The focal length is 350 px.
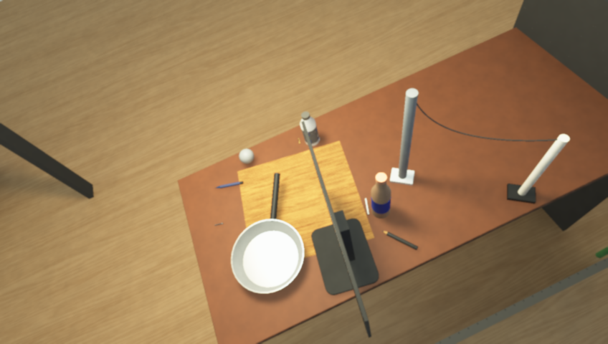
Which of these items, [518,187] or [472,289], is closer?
[518,187]

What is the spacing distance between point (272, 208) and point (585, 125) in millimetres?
1103

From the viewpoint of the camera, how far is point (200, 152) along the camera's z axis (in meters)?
2.423

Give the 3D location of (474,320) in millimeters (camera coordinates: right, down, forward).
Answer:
(787, 688, 1626)

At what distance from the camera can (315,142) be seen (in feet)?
4.407

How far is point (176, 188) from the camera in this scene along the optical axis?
7.568 ft

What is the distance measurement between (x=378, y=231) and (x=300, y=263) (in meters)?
0.273

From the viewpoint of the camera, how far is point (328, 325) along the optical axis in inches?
68.10

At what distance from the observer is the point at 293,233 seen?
116.1 centimetres

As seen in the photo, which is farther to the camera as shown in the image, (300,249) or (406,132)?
(300,249)

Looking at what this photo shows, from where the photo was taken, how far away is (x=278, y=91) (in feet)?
8.453

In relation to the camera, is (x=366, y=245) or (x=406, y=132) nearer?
(x=406, y=132)

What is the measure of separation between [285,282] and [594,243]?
5.182 feet

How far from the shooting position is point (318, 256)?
3.703 ft

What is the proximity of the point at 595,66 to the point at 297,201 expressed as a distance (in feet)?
3.734

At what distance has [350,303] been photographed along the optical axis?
5.776 ft

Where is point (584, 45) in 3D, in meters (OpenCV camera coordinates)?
(0.978, -0.441, 1.225)
